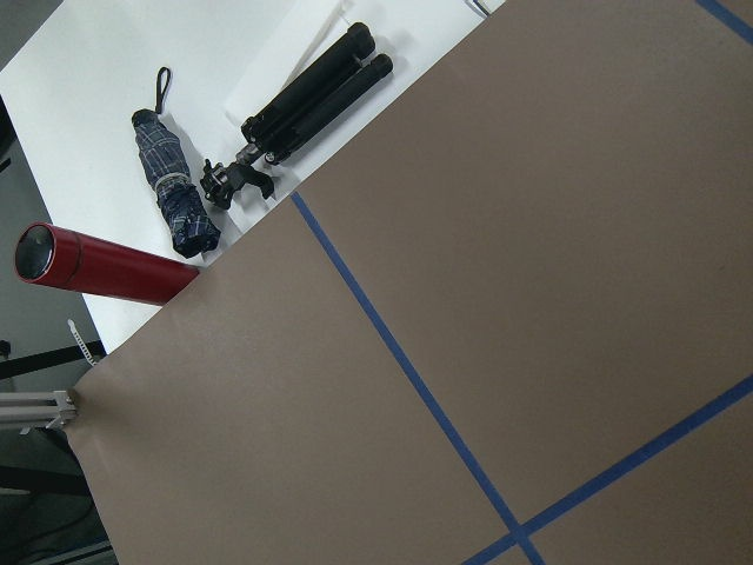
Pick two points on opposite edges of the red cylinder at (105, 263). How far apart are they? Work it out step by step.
Actual size ≈ 6.0 cm
Opposite edges: (99, 293), (111, 242)
Size in pixels = √((111 − 99)² + (293 − 242)²) = 52 px
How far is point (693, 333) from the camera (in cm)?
43.4
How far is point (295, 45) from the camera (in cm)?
75.1
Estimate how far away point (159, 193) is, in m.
0.750
